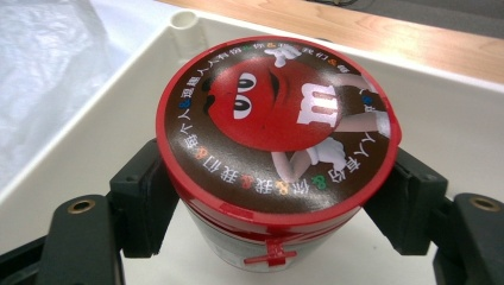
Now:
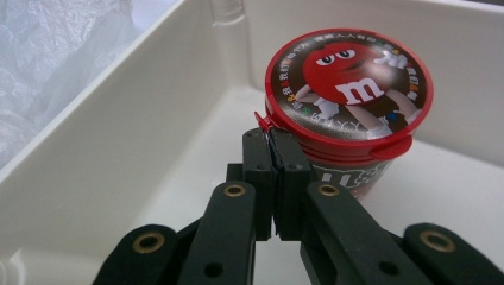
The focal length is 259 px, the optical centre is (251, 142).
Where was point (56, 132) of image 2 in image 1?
[27, 181]
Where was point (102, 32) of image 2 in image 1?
[76, 70]
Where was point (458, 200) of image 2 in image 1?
hidden
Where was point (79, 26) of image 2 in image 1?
[53, 66]
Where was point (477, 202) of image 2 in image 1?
hidden
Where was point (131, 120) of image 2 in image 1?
[100, 158]
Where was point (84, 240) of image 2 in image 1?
hidden
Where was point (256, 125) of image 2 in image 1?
hidden
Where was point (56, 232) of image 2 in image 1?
hidden
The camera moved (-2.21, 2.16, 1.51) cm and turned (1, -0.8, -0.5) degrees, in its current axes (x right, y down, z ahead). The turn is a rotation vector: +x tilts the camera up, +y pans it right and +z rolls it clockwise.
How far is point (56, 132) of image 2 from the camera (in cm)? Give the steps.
Match in image 1: (27, 181)
Lens distortion: small
Corrected for the turn = (27, 181) rotated by (-1, 0.8, 0.5) degrees = (32, 183)
Shift in y = 183 - 132 = 51 px
Pixels from centre = 183 - 142 = 41 px
Depth = (focal length * move down - pixels from centre * move ahead) / shift = (259 * 2.16 - 41 * 1.51) / 51 = (559.44 - 61.91) / 51 = 497.53 / 51 = 9.8 cm
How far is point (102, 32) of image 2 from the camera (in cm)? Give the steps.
Match in image 1: (76, 70)
Lens distortion: small
Corrected for the turn = (76, 70) rotated by (-1, 0.8, 0.5) degrees = (83, 74)
Shift in y = 74 - 32 = 42 px
Pixels from centre = 74 - 142 = -68 px
Depth = (focal length * move down - pixels from centre * move ahead) / shift = (259 * 2.16 - (-68) * 1.51) / 42 = (559.44 - (-102.68)) / 42 = 662.12 / 42 = 15.8 cm
